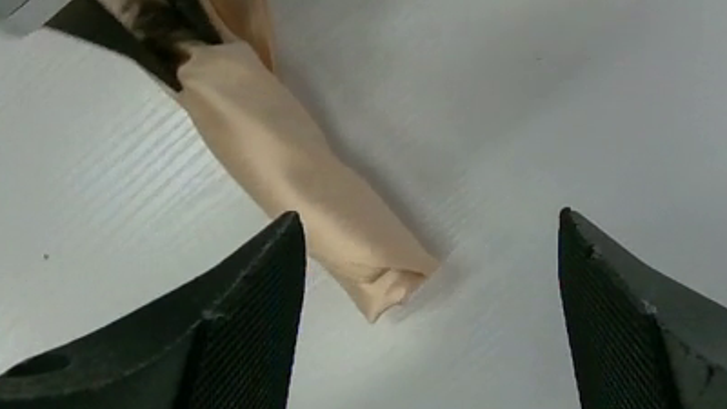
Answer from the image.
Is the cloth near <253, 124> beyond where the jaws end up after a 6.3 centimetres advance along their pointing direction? Yes.
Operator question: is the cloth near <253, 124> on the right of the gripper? No.
